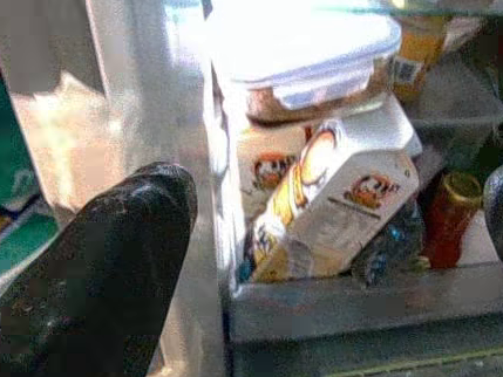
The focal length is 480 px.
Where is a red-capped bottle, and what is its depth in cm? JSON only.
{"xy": [447, 213], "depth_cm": 42.0}
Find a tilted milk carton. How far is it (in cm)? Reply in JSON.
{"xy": [330, 194], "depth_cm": 36.5}
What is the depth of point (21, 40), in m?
0.112
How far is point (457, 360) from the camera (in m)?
0.491
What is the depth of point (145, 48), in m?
0.130
